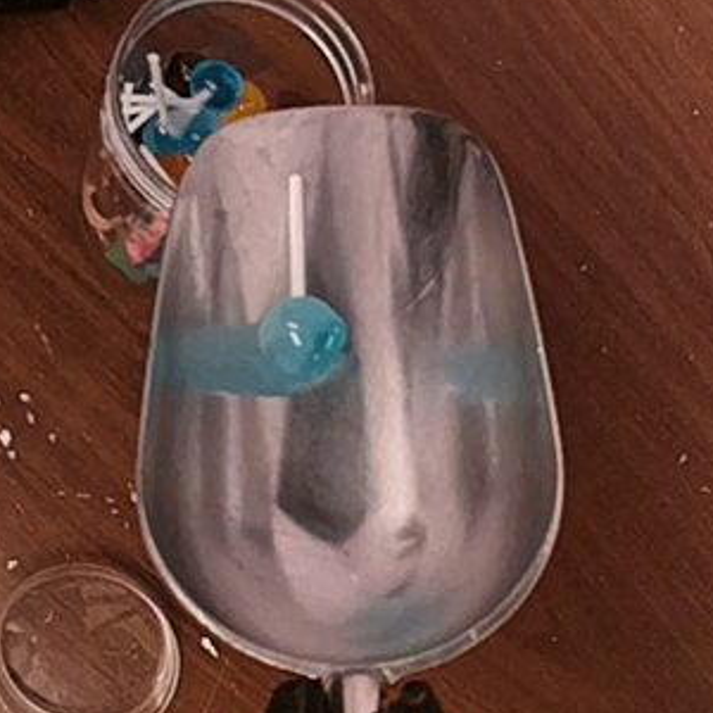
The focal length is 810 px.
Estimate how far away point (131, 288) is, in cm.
27.9
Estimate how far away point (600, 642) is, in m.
0.328
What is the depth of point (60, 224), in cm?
27.2
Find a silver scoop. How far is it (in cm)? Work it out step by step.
Pixel: (348, 519)
Endpoints: (139, 481), (562, 481)
Apparent size = 562 − 139 = 423 px
Real size ≈ 5.7 cm
Depth = focal length × real size / apparent size = 810 × 5.7 / 423 = 10.9 cm
